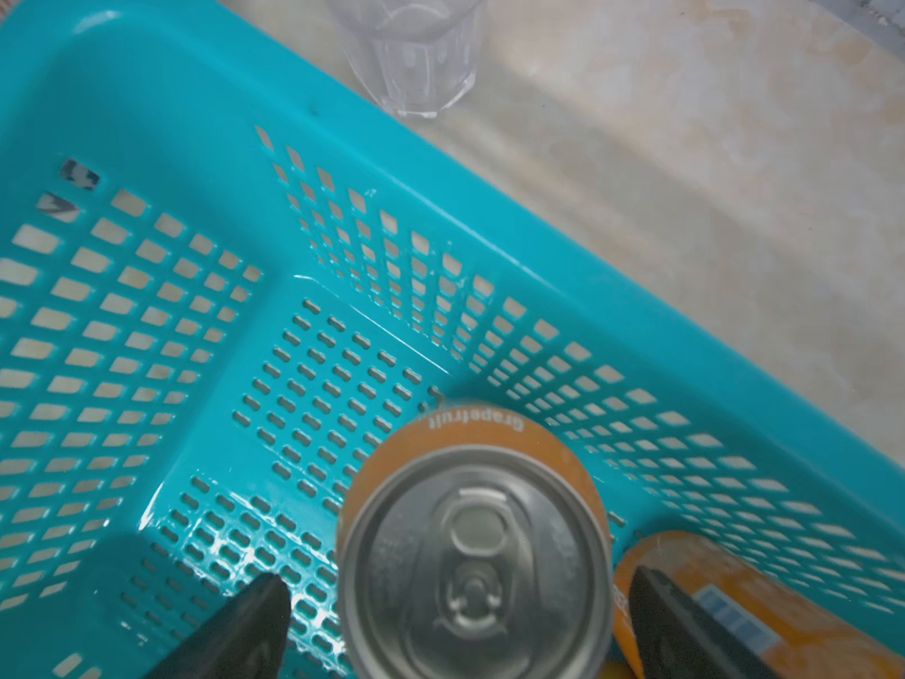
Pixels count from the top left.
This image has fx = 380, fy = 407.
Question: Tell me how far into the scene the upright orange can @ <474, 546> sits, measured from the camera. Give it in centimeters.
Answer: Looks like 7.9cm.

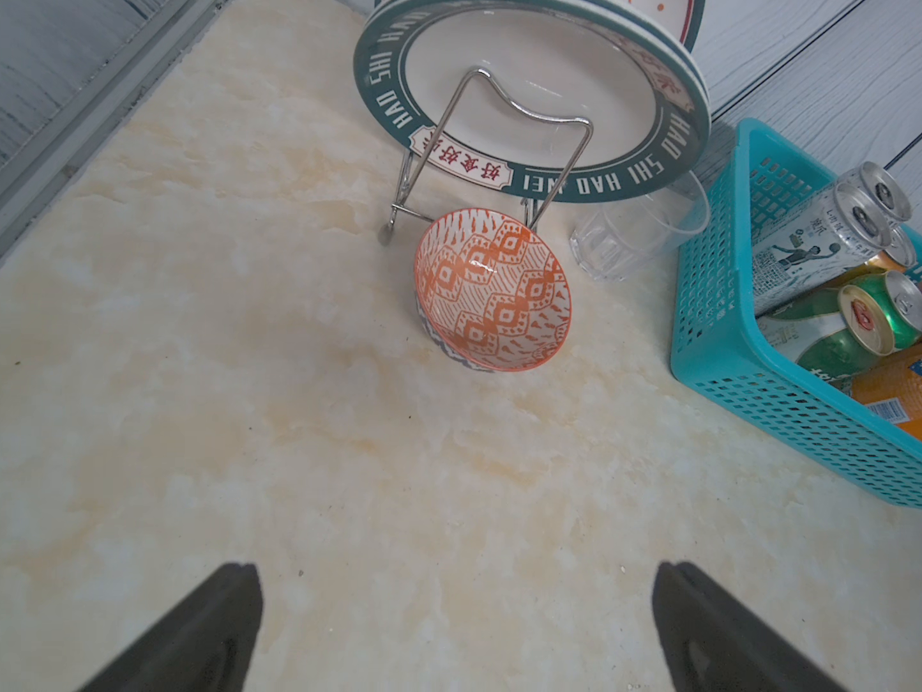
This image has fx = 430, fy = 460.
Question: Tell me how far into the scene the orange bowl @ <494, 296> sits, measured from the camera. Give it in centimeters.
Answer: Looks like 33.6cm.

